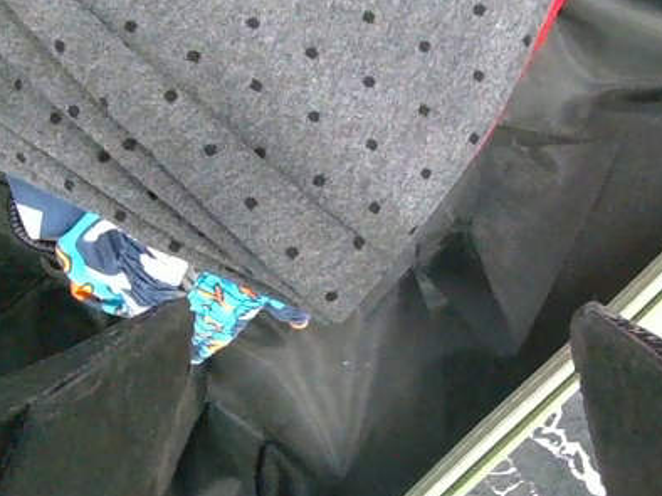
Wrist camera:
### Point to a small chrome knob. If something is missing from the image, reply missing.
missing

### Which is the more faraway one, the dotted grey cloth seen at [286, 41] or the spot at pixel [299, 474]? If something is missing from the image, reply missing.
The spot at pixel [299, 474].

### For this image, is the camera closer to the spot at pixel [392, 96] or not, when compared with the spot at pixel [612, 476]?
Nope.

